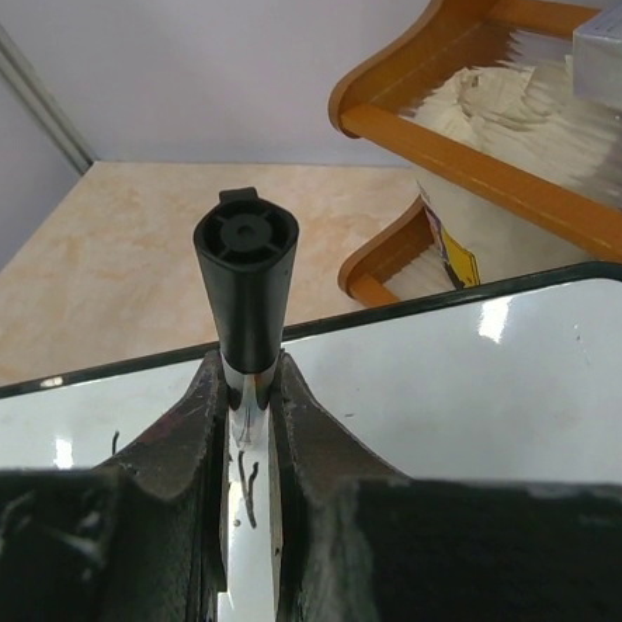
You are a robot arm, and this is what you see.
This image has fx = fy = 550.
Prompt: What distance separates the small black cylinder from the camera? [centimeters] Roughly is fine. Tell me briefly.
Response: Around 8 cm.

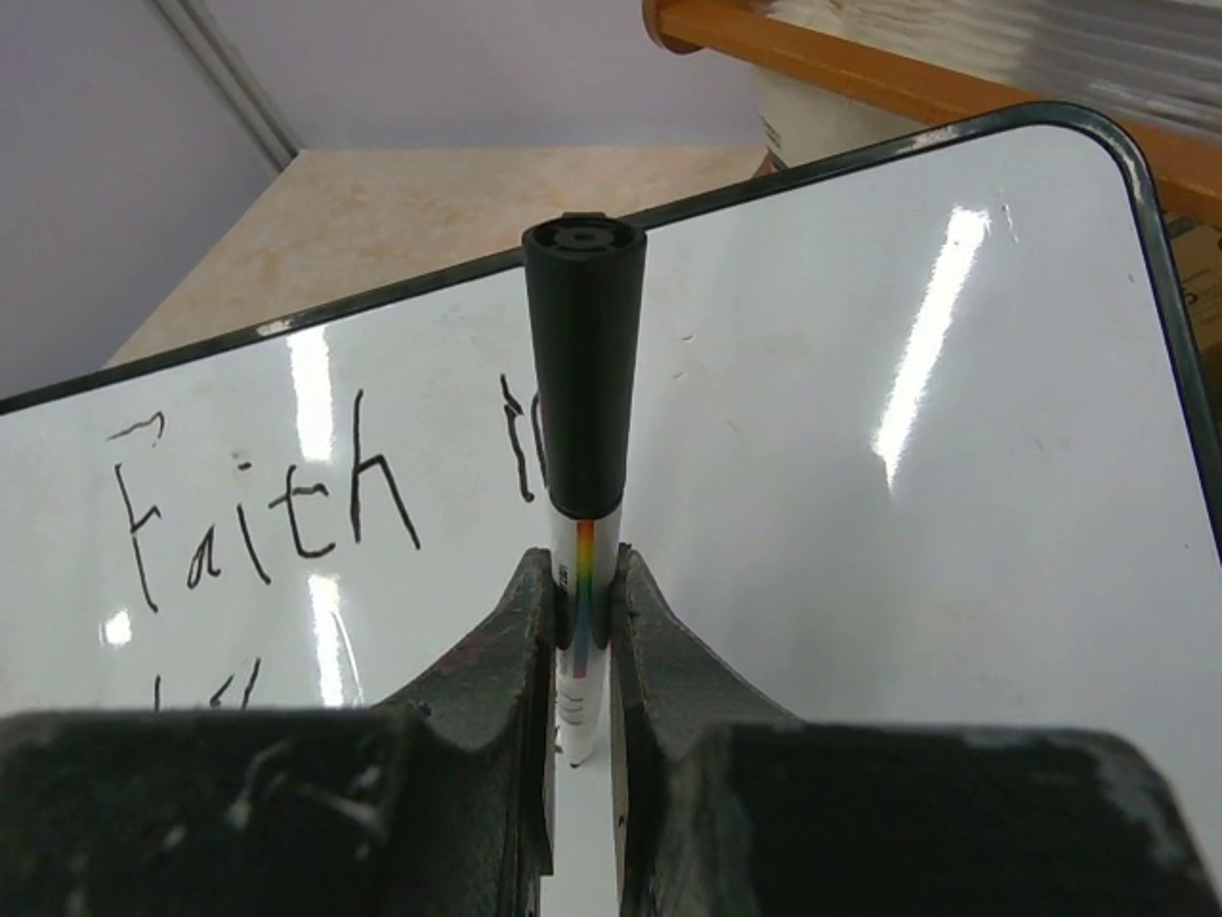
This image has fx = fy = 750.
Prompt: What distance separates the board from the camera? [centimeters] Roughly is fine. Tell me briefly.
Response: Around 19 cm.

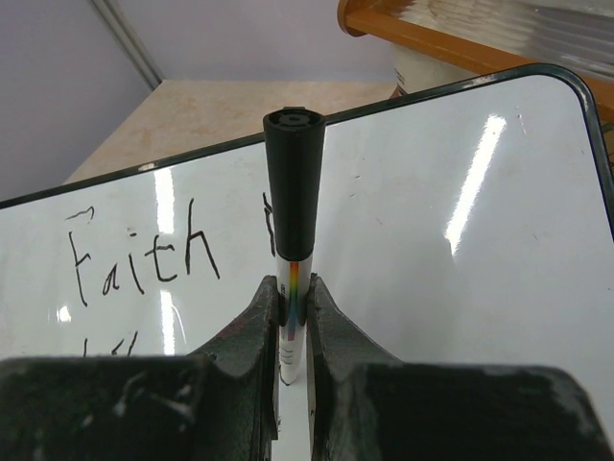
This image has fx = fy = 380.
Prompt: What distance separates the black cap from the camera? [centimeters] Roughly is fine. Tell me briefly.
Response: Around 8 cm.

